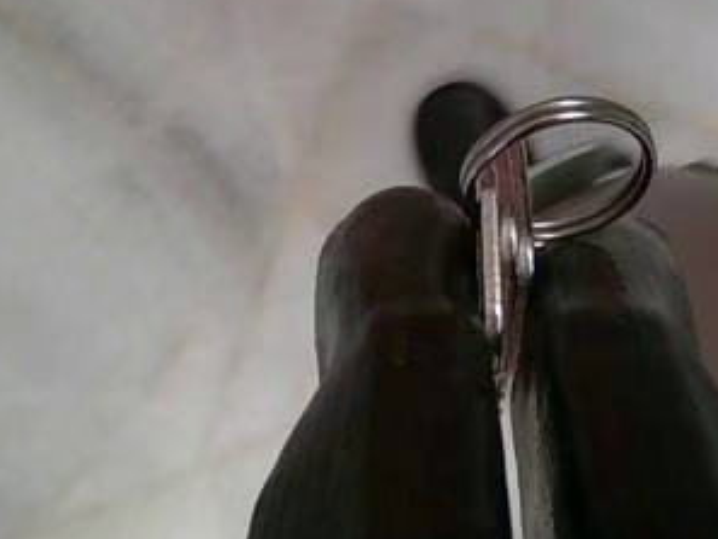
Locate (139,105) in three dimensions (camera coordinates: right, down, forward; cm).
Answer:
(-14.4, -10.9, 65.6)

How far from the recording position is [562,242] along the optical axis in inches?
3.41

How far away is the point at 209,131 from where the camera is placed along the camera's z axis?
25.74 inches

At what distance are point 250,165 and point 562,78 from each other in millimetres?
211

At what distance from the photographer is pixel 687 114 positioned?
0.608 m

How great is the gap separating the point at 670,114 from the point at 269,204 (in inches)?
10.51

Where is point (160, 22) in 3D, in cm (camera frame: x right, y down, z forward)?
(-12.8, -16.0, 64.0)

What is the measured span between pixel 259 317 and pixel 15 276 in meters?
0.174

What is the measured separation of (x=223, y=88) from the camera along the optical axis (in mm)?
645

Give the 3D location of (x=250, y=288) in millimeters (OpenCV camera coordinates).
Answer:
(-73, 13, 677)

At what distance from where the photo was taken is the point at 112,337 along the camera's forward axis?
701 millimetres

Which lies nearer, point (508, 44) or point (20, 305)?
point (508, 44)

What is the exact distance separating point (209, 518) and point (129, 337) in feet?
0.473

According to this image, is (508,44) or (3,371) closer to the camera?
(508,44)

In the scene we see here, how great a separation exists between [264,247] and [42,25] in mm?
205

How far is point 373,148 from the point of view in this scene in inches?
25.22

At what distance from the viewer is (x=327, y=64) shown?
0.631 meters

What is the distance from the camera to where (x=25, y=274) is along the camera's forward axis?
0.699 m

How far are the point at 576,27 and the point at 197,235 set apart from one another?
0.934 feet

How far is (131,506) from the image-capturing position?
734 millimetres
